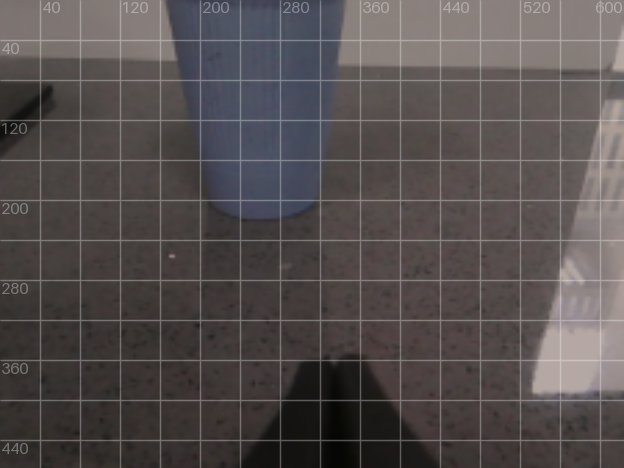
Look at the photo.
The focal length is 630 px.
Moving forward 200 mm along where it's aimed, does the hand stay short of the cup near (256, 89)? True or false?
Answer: false
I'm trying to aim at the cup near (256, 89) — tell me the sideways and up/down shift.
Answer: 35 mm to the left, 35 mm up
